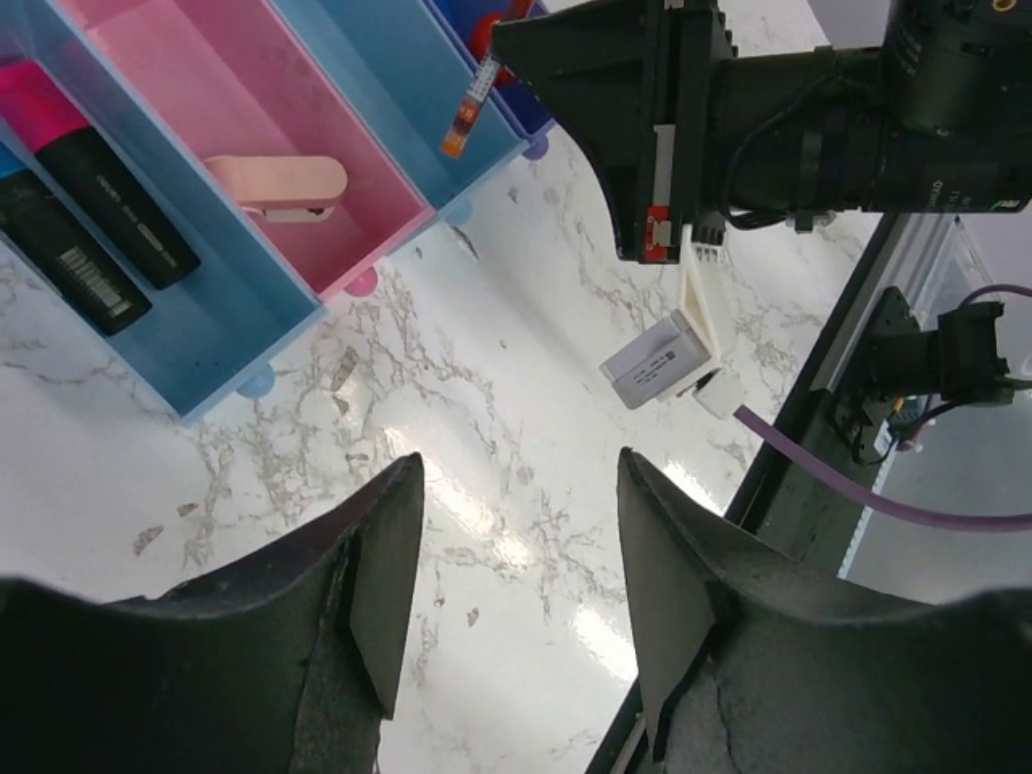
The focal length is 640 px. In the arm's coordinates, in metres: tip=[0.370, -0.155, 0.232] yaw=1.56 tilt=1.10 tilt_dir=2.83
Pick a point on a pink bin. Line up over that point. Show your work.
Pink bin: at (216, 65)
Where the gripper would land: (315, 476)
Error right in the image: about -0.062 m
Error up in the image: about 0.211 m
Image right, in the arm's axes = (cos(yaw), sin(yaw)) = (cos(1.56), sin(1.56)) = (0.011, 1.000)
Image up, in the arm's axes = (-sin(yaw), cos(yaw)) = (-1.000, 0.011)
Move = error right * image right + error up * image up = -0.062 * (0.011, 1.000) + 0.211 * (-1.000, 0.011) = (-0.212, -0.060) m
Target = tip + move = (0.370, -0.155) + (-0.212, -0.060) = (0.158, -0.215) m
Distance to move = sqrt((-0.212)^2 + (-0.060)^2) = 0.220 m
Lined up to begin with (within 0.02 m)? 0.220 >= 0.02, so no
